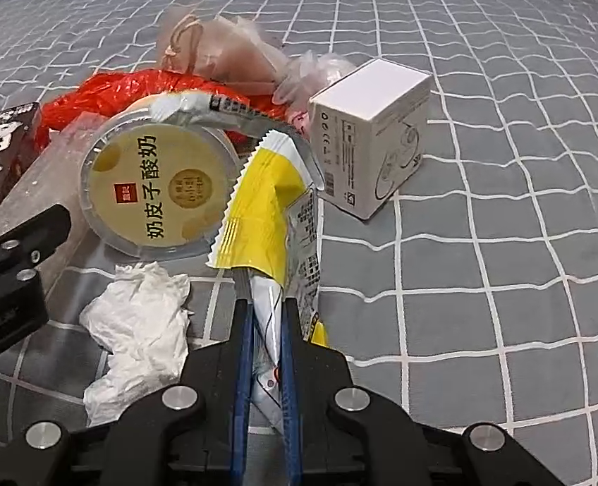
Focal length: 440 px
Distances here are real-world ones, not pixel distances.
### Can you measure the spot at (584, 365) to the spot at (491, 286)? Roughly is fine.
7cm

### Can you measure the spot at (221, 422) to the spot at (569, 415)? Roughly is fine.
18cm

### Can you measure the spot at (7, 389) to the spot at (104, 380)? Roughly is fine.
8cm

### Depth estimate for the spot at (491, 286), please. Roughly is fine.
22cm

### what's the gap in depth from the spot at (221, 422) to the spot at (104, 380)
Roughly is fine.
9cm

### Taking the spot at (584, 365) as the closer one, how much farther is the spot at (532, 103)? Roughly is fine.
14cm

